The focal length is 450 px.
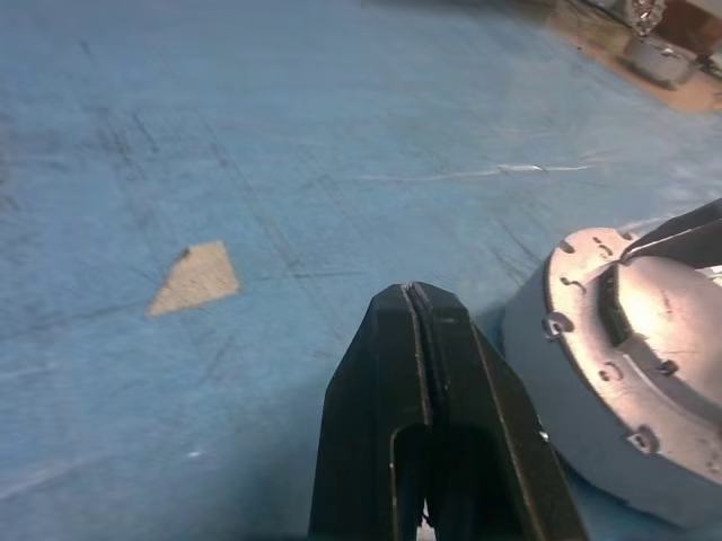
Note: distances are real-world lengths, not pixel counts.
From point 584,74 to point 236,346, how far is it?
0.53m

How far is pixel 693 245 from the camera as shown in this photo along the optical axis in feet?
0.50

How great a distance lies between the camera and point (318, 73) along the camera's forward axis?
286 millimetres

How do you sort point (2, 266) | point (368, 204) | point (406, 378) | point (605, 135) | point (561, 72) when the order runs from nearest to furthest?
1. point (406, 378)
2. point (2, 266)
3. point (368, 204)
4. point (605, 135)
5. point (561, 72)

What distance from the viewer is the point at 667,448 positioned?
0.11 m

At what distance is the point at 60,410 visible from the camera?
0.11 m

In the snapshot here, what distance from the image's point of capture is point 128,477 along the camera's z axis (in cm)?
10.2

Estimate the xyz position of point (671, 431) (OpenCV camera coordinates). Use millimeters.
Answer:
(83, 43, 118)

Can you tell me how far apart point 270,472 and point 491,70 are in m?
0.40

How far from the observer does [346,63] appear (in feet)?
1.02

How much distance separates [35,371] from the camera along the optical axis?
112 millimetres

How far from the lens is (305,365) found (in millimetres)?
136

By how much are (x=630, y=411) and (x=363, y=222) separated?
0.12 metres

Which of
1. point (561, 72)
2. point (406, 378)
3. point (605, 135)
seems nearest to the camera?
point (406, 378)

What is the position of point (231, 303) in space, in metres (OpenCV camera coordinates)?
(-0.042, 0.010, 0.144)

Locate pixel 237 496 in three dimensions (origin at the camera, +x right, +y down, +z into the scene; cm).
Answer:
(-3.0, 5.4, 10.6)

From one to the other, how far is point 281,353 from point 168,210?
2.89 inches

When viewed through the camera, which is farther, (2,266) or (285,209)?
(285,209)

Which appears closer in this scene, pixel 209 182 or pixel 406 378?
pixel 406 378

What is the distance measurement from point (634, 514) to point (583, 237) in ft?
0.30

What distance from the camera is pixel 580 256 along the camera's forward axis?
6.21 inches

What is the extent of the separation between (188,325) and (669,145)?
1.512ft

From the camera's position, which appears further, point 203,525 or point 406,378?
point 203,525
